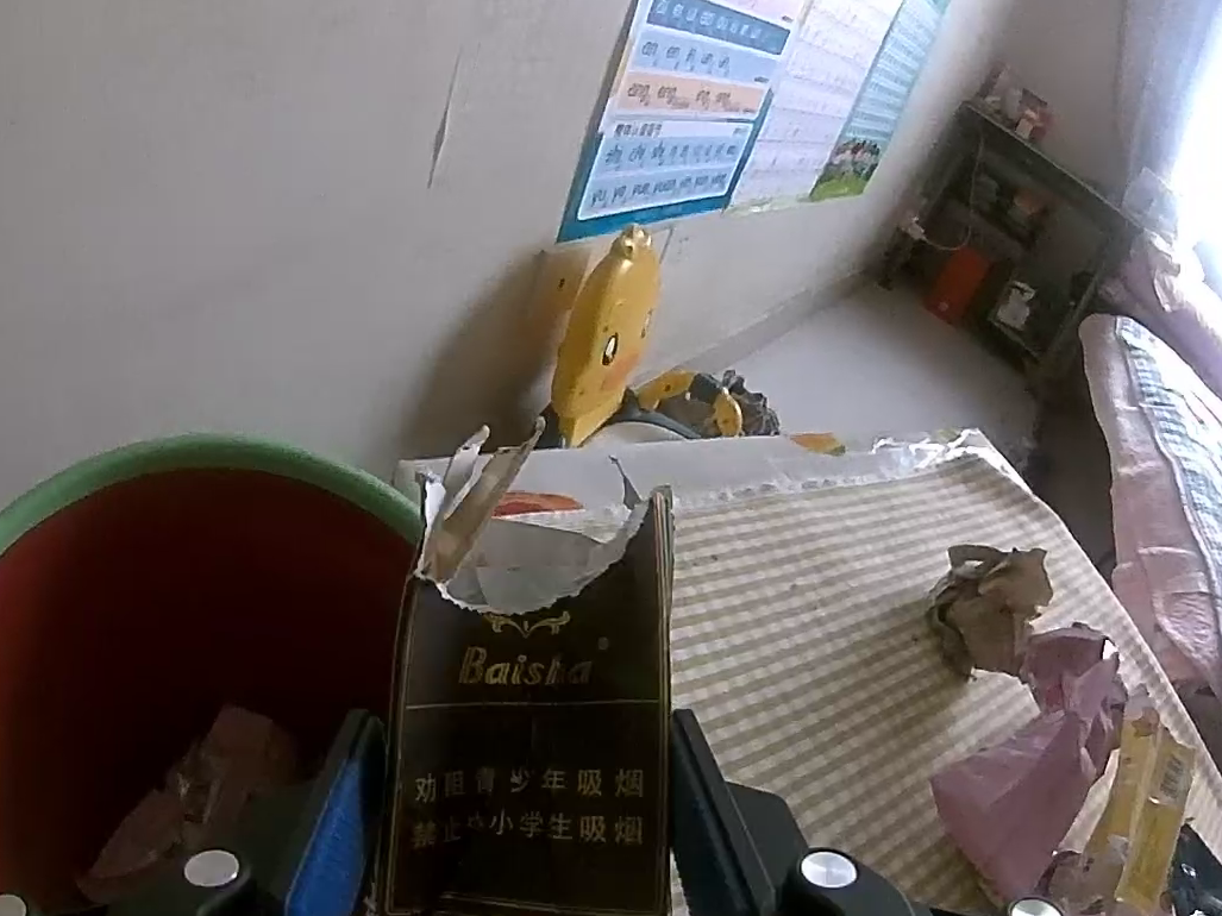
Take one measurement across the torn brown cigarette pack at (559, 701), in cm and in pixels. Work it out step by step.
Actual span: about 4.0 cm
Edge pixels: (395, 683), (669, 713)
Span in pixels = sqrt((669 - 395)^2 + (713 - 683)^2) = 276 px
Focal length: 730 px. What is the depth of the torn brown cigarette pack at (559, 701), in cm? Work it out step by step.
Distance from the camera = focal length * actual span / span in pixels = 730 * 4.0 / 276 = 10.6 cm
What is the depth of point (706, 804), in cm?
8.9
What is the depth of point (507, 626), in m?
0.108
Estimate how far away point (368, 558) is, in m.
0.296
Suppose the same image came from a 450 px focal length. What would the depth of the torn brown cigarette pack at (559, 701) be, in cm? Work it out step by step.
Distance from the camera = focal length * actual span / span in pixels = 450 * 4.0 / 276 = 6.5 cm
